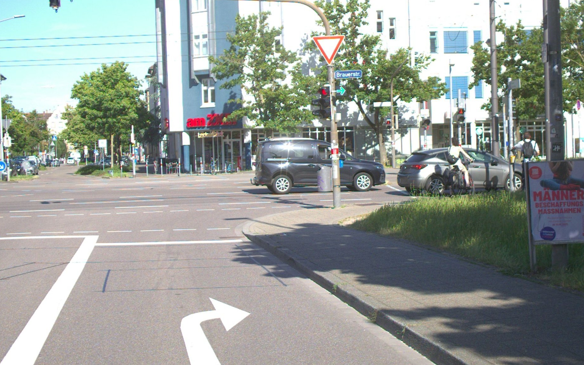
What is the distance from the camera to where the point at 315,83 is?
65450 millimetres

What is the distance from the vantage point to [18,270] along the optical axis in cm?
1518

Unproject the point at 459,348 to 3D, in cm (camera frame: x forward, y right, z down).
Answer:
(788, 122, 120)

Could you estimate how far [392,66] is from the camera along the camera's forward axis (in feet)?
229

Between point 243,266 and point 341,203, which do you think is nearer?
point 243,266

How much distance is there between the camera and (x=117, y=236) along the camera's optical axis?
21.5 m

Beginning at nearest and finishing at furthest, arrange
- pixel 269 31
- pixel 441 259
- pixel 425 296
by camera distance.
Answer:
1. pixel 425 296
2. pixel 441 259
3. pixel 269 31

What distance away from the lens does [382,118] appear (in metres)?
78.2

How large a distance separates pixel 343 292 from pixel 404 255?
111 inches

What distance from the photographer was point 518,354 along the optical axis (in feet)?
25.1

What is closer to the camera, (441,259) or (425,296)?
(425,296)

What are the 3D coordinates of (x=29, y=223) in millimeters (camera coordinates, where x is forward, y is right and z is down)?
(25400, -6165, 950)

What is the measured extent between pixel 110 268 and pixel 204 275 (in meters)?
1.75

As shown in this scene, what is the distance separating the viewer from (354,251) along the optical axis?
51.1 feet

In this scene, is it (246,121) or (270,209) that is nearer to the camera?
(270,209)

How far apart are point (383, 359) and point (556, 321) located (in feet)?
5.17

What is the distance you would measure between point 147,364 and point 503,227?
7.71 metres

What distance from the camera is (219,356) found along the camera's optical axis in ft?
27.6

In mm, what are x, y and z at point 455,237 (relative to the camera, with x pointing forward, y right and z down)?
(15214, 2298, 773)

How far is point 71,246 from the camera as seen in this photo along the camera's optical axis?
19302 mm

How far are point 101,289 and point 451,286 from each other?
13.7ft

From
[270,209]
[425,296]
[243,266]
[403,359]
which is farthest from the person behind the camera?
[270,209]

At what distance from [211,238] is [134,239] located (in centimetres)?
152
